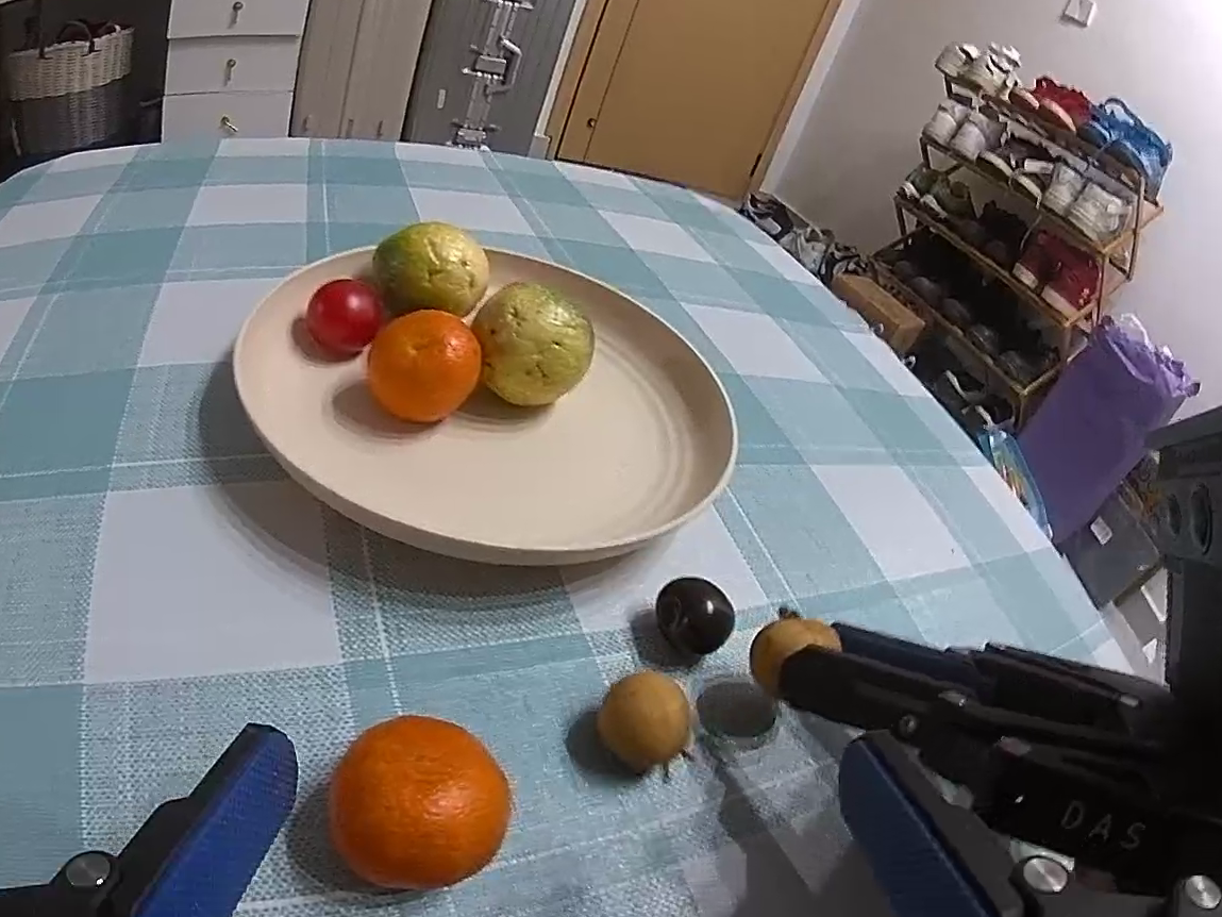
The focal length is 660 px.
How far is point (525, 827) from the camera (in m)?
0.17
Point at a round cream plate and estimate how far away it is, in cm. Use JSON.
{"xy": [599, 472], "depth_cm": 27.5}
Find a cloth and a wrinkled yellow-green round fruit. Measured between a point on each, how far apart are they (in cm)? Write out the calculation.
Cloth: pixel (32, 569), depth ≈ 16.8 cm
Wrinkled yellow-green round fruit: pixel (534, 334), depth ≈ 25.3 cm
Difference across the image ≈ 19.4 cm
Depth difference = 25.3 − 16.8 = 8.5 cm
Straight-line distance = √(difference across the image² + depth difference²) = √(19.4² + 8.5²) = 21.2 cm
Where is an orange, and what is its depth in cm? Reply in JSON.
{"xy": [422, 804], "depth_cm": 13.3}
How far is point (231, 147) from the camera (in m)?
0.45
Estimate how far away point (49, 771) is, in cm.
13.3
